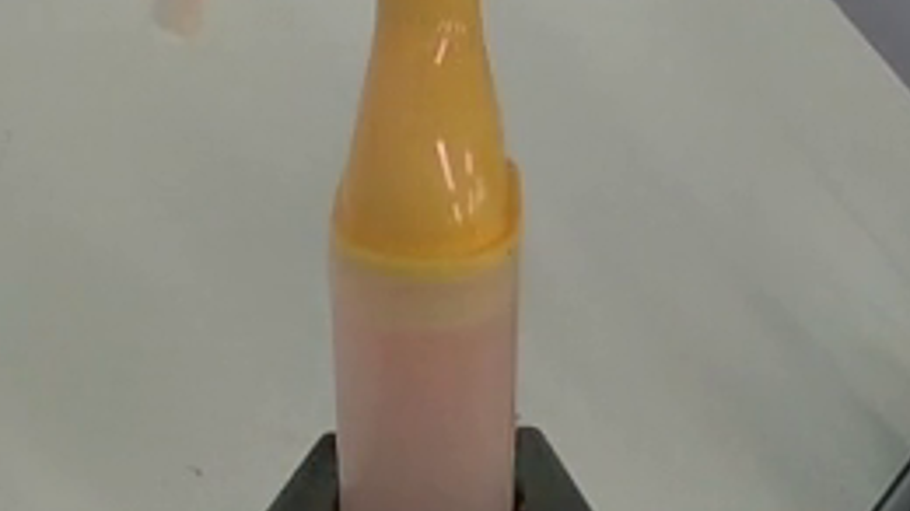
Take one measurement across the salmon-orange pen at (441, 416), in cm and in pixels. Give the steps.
Real size ≈ 1.3 cm
Endpoints: (337, 416), (512, 416)
Size in pixels = 512 - 337 = 175 px
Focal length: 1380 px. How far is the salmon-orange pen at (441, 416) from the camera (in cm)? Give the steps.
Distance = focal length * real size / size in pixels = 1380 * 1.3 / 175 = 10.3 cm
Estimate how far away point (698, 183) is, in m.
0.580
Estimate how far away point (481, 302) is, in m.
0.098
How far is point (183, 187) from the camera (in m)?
0.436
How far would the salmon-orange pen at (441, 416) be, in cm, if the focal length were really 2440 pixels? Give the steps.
Distance = focal length * real size / size in pixels = 2440 * 1.3 / 175 = 18.1 cm
